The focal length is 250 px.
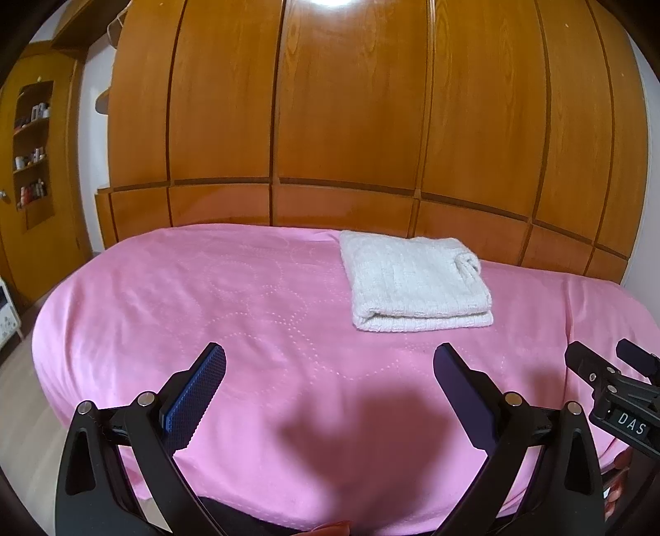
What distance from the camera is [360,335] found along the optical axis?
13.55 inches

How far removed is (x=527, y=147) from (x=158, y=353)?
0.95 m

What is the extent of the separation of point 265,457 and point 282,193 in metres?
0.60

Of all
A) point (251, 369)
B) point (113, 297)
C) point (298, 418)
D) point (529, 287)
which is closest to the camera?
point (298, 418)

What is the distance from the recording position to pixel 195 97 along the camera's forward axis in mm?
502

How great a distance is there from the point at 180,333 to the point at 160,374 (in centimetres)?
7.6

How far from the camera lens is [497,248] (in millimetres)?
660

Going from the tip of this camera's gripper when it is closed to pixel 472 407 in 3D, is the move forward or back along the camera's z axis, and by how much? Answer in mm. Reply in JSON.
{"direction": "back", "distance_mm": 62}

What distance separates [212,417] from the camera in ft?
0.67

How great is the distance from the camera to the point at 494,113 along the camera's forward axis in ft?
1.54

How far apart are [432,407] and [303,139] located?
0.61m

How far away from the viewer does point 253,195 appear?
0.64 meters

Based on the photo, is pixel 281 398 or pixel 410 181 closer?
pixel 281 398

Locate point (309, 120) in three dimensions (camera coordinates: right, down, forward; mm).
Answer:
(-52, -377, 537)

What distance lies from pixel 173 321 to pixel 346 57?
66.0cm

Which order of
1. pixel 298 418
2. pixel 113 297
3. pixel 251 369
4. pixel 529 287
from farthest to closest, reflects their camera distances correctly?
pixel 529 287
pixel 113 297
pixel 251 369
pixel 298 418

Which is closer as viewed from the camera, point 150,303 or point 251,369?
point 251,369

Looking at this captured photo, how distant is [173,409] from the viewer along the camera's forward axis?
0.06 metres

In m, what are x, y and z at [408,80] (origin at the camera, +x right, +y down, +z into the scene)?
(0.188, -0.472, 0.462)

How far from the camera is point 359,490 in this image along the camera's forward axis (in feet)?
0.51

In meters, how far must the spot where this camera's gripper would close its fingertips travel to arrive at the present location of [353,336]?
0.22

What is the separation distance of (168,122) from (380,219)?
69.4cm

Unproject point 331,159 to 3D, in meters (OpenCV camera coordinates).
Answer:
(0.002, -0.286, 0.584)

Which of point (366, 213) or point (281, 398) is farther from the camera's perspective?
point (366, 213)

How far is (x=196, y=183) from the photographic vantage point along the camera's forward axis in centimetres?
62.7

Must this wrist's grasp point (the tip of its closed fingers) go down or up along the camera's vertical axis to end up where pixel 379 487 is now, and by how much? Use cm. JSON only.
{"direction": "down", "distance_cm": 14.8}

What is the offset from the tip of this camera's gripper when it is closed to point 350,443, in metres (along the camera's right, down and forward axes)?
(0.019, 0.124, 0.070)
